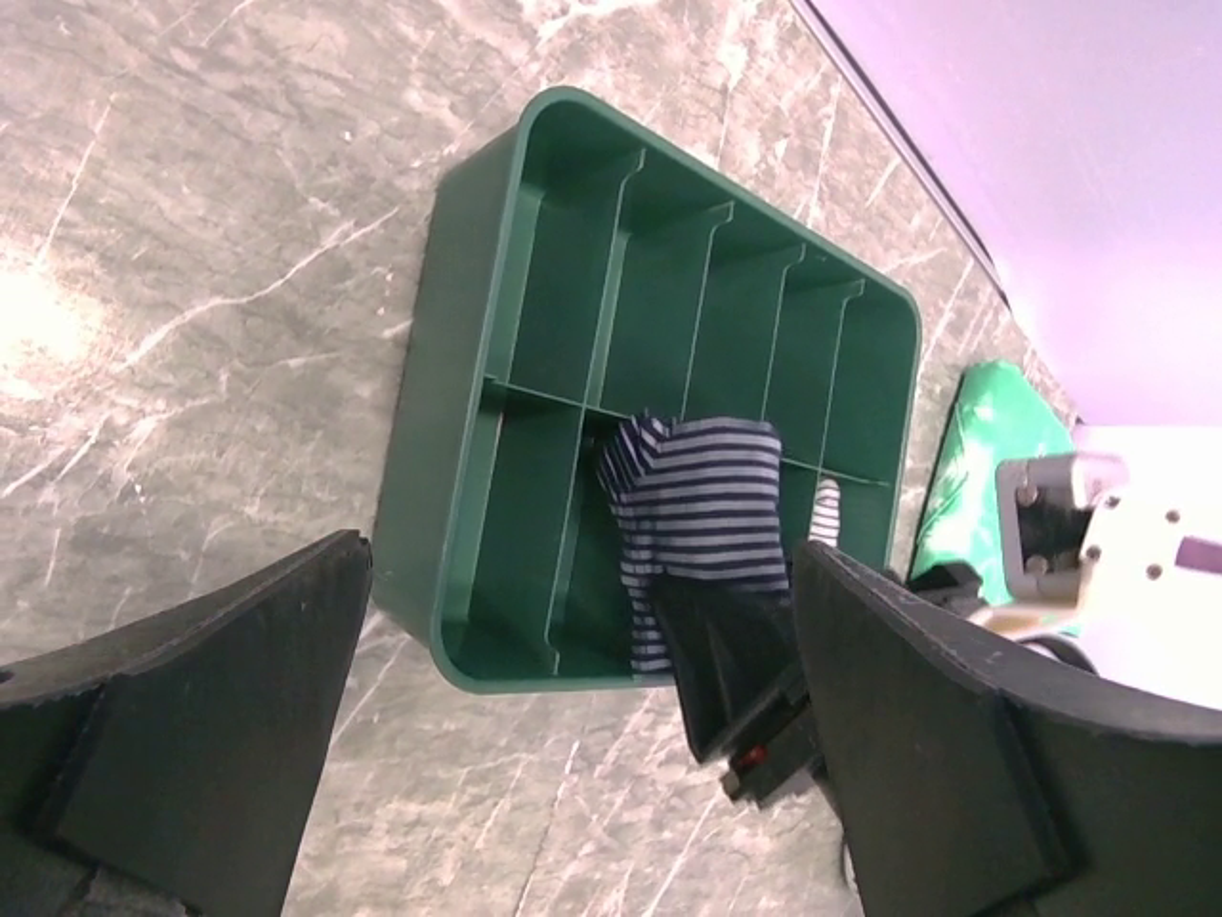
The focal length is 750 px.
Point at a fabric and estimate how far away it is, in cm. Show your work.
Position in the image: (694, 488)
Endpoints: (623, 546), (780, 537)
Size in the image = √((780 - 623)² + (546 - 537)²) = 157 px
True size ≈ 6.9 cm
Depth = focal length × true size / size in the image = 750 × 6.9 / 157 = 33.0 cm
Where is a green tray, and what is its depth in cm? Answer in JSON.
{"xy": [663, 300], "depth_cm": 38.6}
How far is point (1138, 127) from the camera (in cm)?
52.6
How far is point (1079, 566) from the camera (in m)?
0.194
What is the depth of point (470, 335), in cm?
27.7
